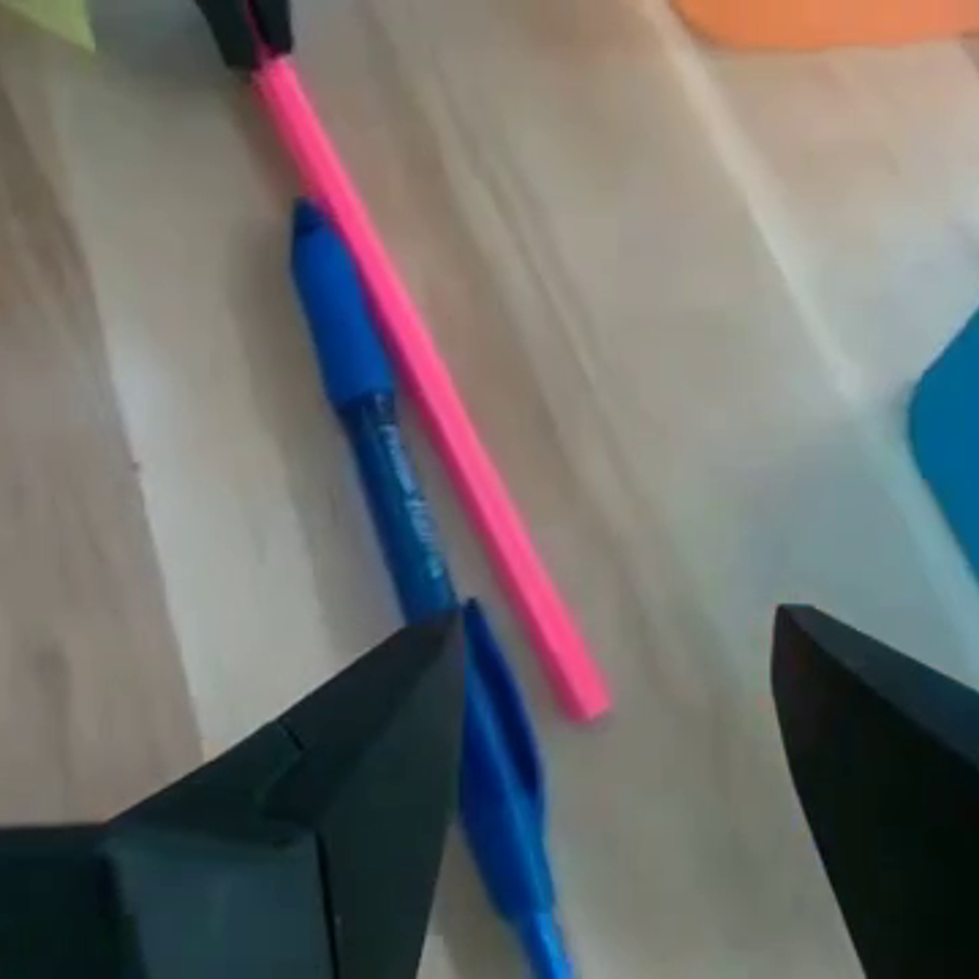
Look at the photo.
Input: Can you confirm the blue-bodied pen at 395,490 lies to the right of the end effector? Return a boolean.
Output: false
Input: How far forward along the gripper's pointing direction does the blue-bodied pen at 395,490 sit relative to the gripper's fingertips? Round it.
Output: 4 centimetres
